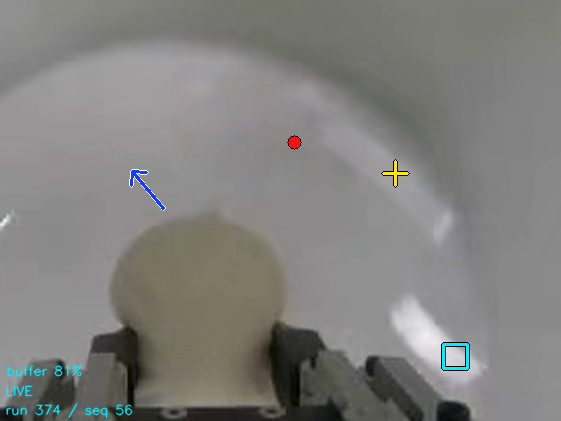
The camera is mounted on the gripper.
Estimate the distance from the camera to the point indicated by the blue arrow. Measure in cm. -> 33.7 cm
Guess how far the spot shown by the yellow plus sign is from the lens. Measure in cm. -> 36.3 cm
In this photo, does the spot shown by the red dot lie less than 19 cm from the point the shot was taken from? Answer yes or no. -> No
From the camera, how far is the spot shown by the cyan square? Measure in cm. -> 38.1 cm
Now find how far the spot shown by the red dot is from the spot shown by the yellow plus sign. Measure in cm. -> 5.4 cm
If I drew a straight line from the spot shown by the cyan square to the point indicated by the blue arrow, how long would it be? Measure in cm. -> 19.7 cm
